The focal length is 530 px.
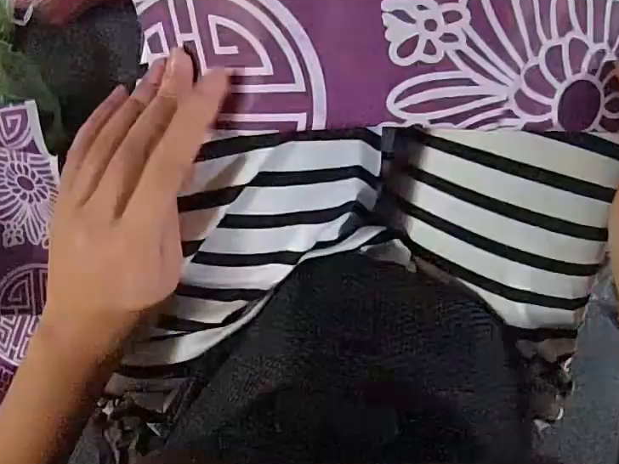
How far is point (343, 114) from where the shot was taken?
0.734 ft

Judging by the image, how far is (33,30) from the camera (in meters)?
0.566

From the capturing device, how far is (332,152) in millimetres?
274

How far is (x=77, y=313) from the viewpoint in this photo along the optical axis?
9.52 inches

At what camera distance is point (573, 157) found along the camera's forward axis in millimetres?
260

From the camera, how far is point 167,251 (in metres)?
0.250
